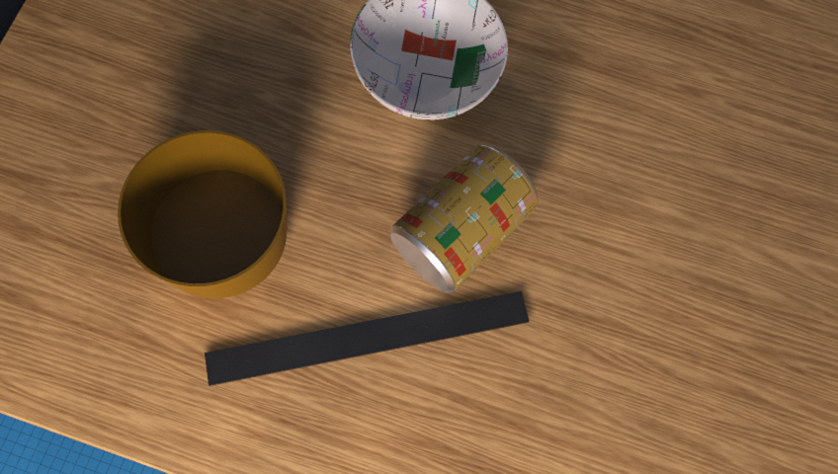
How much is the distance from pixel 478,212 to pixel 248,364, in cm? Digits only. 23
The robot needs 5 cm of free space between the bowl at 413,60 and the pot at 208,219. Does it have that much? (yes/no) Yes
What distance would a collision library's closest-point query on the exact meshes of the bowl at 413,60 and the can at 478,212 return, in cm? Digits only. 3
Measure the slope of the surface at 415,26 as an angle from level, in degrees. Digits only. 40
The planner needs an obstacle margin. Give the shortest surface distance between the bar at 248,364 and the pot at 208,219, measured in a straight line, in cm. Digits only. 4
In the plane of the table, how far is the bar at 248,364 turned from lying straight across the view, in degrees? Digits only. 12
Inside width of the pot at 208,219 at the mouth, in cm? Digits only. 13
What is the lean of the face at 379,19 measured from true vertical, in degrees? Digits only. 36
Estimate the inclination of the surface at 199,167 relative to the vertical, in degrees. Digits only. 6
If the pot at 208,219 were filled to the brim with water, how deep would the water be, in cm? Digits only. 6
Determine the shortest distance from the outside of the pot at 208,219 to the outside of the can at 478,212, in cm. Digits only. 9
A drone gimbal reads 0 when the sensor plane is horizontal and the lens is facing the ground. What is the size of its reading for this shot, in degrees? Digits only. 18
